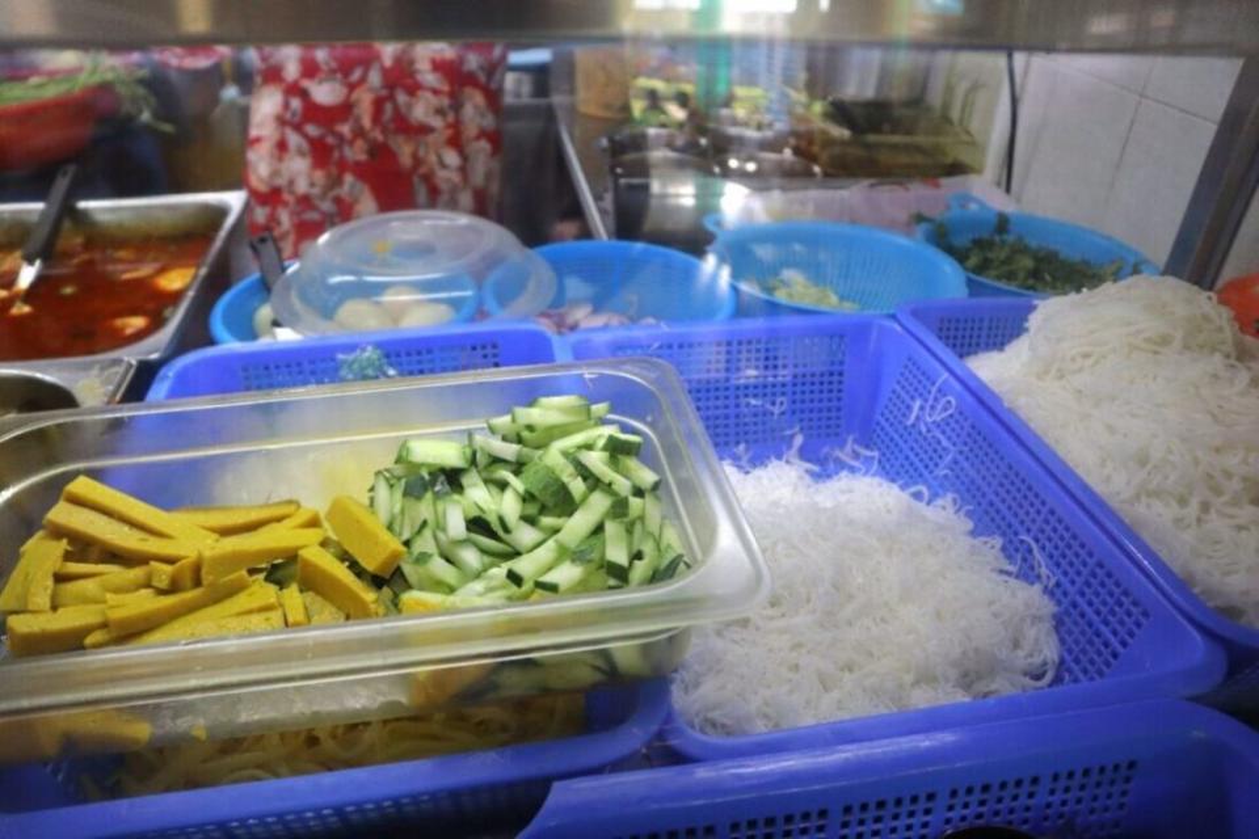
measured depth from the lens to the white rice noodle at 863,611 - 71.6 centimeters
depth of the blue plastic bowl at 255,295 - 95.2 centimeters
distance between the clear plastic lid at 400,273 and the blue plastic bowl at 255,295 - 13.5 centimeters
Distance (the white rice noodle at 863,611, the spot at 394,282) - 47.7 centimeters
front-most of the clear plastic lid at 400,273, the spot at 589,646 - the spot at 589,646
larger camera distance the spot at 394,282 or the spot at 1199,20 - the spot at 394,282
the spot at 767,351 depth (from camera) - 85.4 centimeters
